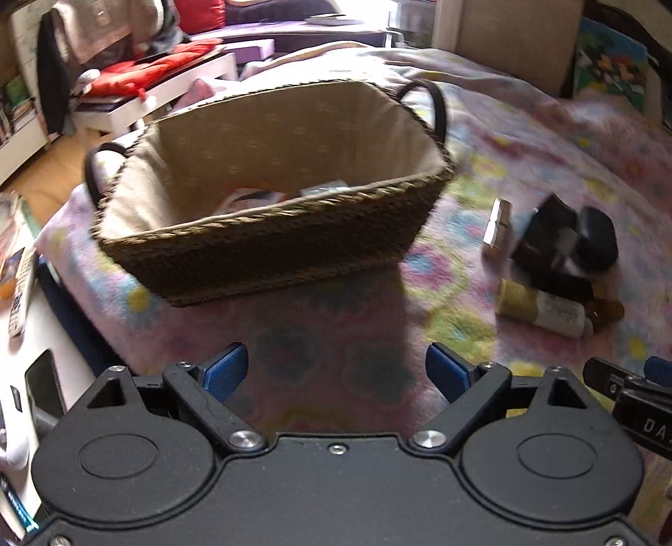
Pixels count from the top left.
**Question:** Find the depth of the point at 500,457. Round it. Say it as you would aloud.
**Answer:** Five centimetres

**Question:** At what distance from the camera does the point at 554,307 appear? Round it. Say it as you would aloud.
**Answer:** Twenty-one centimetres

**Question:** Please tell me whether the point at 391,55 or the point at 424,378 is farther from the camera.
**Answer:** The point at 391,55

**Question:** Where along the depth axis is the point at 505,270, counting from the camera? Round it. Say it as you would aloud.
**Answer:** Twenty-five centimetres

**Question:** What's the depth of the point at 169,278 in this frame? Round it. Say it as you would aloud.
**Answer:** Eighteen centimetres

**Question:** Estimate the camera's range to the point at 152,153. Round it. Say it as you would aloud.
**Answer:** Twenty-three centimetres

